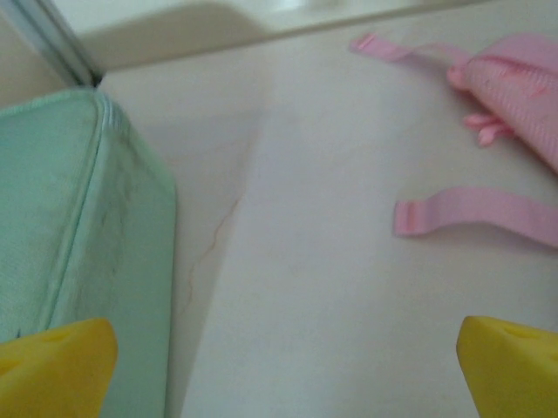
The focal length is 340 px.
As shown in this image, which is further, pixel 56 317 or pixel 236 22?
pixel 236 22

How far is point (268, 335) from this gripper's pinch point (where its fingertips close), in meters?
0.11

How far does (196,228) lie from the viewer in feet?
0.83

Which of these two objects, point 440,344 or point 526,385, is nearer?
point 526,385

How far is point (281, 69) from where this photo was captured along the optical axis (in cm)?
35.2

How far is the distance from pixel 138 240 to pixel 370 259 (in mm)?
139

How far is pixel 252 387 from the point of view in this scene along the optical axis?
18.2 centimetres

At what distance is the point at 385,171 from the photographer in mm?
245

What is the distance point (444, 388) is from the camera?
162 millimetres

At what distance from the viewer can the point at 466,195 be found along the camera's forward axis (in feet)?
0.63

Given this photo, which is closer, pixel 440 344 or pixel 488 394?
pixel 488 394

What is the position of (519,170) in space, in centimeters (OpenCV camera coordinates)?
(15.6, -2.5, 22.1)

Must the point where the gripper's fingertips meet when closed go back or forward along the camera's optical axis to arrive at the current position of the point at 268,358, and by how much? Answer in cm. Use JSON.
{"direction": "forward", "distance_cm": 9.6}

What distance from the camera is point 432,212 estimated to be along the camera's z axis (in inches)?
8.22

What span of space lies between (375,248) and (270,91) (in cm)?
19.6

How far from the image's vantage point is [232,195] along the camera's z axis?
26.5 centimetres

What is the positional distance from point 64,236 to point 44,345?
3.87 inches

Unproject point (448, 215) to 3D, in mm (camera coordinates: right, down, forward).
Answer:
(97, 4, 195)

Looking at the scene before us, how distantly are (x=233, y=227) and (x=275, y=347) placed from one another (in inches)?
3.53

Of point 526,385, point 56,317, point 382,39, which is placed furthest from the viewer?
point 382,39

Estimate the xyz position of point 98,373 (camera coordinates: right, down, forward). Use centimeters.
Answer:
(-4.7, 4.3, 8.8)

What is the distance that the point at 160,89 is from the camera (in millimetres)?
384

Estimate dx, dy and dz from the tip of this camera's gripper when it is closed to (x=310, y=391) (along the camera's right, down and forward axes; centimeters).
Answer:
(1.5, 5.9, 8.1)

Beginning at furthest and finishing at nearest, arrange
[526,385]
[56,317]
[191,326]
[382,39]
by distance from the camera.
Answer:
[382,39], [191,326], [56,317], [526,385]

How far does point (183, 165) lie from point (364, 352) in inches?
8.23

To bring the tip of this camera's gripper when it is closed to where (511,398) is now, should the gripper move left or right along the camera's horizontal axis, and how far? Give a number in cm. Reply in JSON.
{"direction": "right", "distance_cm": 4.9}

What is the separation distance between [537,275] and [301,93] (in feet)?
0.76
